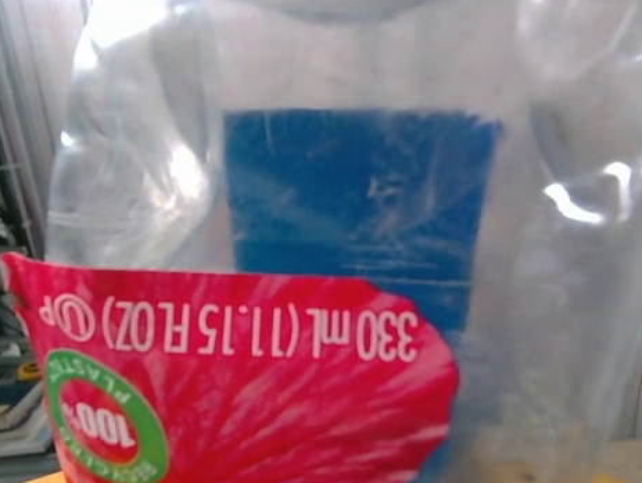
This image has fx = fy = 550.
1. Work out which of pixel (2, 117) and pixel (14, 430) is closer to the camera.
Closer: pixel (2, 117)
2. How far are pixel (635, 461) and pixel (53, 36) from each other? Use centimeters.
I'd say 97.8 cm.
3. Measure the straight-line distance from pixel (11, 150) to pixel (32, 465). Use centimeters.
That's roughly 51.0 cm.
4. Compute the depth of pixel (53, 36) in camera coordinates. Use centimeters.
Approximately 68.6 cm.
5. Is pixel (46, 132) further back in the scene than pixel (32, 465)?
no
6. pixel (635, 461) further than 40 cm from cam
yes
